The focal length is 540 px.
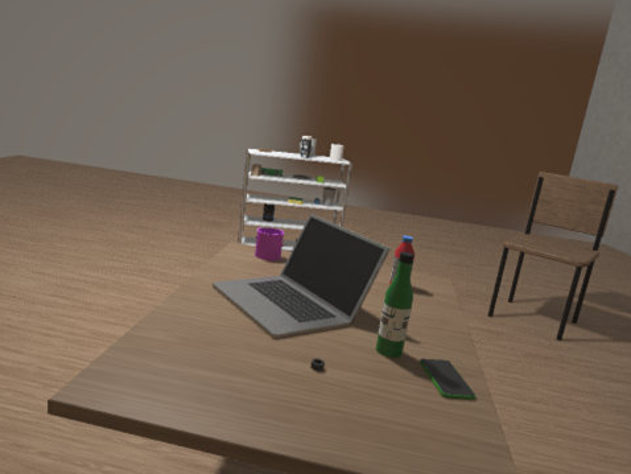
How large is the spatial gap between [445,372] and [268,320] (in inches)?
16.11

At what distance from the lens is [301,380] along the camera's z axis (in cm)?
103.9

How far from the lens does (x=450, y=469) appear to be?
0.851 m

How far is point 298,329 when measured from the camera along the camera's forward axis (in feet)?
4.054

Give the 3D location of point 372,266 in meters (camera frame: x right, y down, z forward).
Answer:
(0.140, 0.073, 1.335)

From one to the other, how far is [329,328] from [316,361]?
0.188 meters

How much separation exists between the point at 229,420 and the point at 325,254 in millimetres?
667

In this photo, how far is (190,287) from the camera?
142.2 centimetres

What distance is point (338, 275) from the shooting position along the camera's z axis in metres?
1.407

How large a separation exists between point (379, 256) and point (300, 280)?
0.274 meters

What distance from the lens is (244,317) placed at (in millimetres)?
1284

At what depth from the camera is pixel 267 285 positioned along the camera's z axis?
147.7 centimetres

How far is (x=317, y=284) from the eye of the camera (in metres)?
1.450

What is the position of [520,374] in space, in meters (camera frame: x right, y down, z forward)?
(0.958, 0.647, 2.587)

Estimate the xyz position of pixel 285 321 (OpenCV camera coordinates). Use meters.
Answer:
(-0.071, 0.202, 1.268)

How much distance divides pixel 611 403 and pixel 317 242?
68.61 inches

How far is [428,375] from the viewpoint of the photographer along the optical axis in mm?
1134
